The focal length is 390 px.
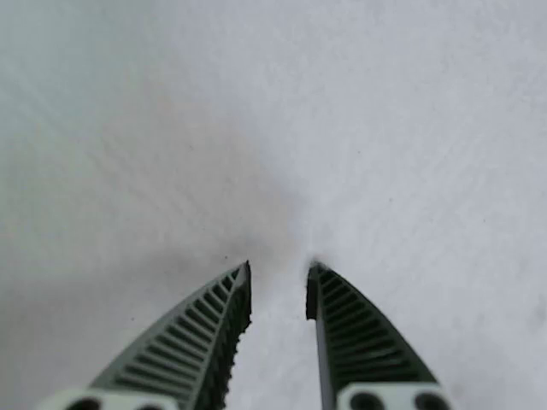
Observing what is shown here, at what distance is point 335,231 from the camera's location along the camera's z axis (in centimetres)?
14.3

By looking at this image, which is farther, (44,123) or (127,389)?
(44,123)

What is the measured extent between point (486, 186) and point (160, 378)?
131mm

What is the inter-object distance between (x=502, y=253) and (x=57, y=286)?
0.537 ft

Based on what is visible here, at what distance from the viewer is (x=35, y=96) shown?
0.464ft

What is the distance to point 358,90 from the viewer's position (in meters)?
0.147

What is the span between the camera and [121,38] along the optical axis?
144 millimetres

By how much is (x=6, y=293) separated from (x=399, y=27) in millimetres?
175

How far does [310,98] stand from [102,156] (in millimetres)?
80

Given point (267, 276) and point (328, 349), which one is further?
point (267, 276)

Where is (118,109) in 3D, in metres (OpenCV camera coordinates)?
(-0.057, -0.036, 0.142)

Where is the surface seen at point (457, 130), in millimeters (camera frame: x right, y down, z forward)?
(70, -29, 148)

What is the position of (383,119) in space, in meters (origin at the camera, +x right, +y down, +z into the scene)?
(0.041, -0.033, 0.147)

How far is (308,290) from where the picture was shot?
123 mm

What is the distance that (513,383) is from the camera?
0.471ft

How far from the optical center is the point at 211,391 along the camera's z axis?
0.083m

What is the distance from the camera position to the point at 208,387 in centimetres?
8.2

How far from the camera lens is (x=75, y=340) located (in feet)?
0.450

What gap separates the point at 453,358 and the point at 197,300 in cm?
9.9

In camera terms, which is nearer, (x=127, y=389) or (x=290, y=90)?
(x=127, y=389)
